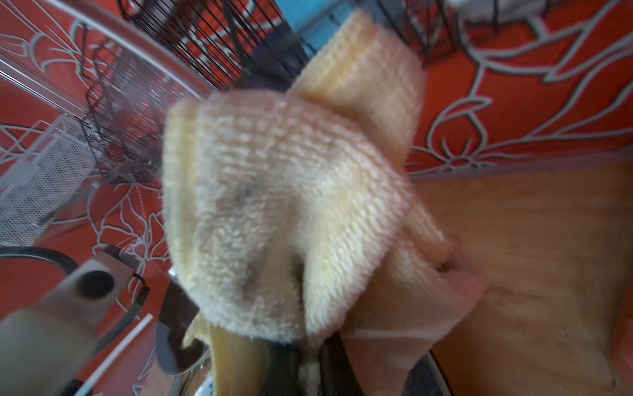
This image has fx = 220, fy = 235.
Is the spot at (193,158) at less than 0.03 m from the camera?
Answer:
Nope
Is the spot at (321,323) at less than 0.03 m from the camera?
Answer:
Nope
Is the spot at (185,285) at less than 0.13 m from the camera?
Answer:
Yep
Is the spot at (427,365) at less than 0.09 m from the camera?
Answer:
Nope
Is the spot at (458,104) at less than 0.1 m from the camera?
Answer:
Nope
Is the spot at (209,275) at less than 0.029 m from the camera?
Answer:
Nope
